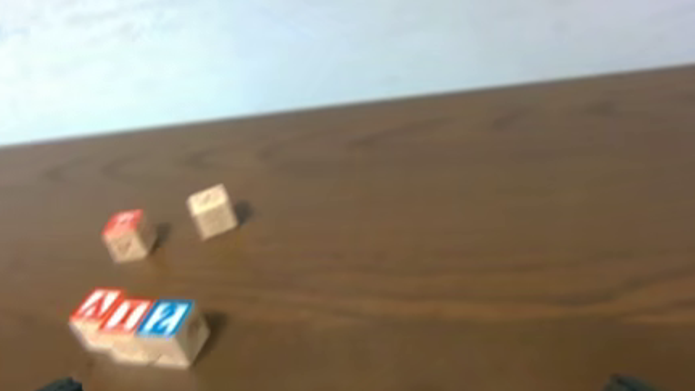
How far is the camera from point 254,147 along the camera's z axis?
58.2 cm

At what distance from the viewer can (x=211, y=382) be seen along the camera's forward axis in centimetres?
31.2

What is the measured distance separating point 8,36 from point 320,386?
692 mm

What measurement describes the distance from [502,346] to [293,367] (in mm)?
123

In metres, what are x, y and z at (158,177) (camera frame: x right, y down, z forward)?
(-0.205, -0.019, 0.564)

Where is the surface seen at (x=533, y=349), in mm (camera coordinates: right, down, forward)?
(104, 86, 289)

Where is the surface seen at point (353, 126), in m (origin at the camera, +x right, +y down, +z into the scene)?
(0.006, -0.075, 0.577)

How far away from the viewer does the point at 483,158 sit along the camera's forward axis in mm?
469

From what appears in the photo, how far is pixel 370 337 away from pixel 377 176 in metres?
0.191

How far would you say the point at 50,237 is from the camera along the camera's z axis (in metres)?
0.503

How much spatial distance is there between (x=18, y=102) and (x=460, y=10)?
639mm

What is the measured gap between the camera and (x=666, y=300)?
0.300 m

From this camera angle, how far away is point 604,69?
57.9 cm

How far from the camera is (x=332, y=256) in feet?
1.288

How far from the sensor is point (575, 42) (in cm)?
57.1

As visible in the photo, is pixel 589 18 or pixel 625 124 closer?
pixel 625 124

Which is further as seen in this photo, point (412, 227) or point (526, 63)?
point (526, 63)

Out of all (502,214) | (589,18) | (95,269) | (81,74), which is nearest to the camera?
(502,214)

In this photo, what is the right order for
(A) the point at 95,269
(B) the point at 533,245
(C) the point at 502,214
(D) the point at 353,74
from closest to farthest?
(B) the point at 533,245
(C) the point at 502,214
(A) the point at 95,269
(D) the point at 353,74

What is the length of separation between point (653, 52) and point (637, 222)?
0.951ft

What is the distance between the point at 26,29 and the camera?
2.291ft

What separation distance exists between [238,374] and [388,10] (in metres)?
0.436

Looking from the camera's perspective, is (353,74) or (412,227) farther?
(353,74)
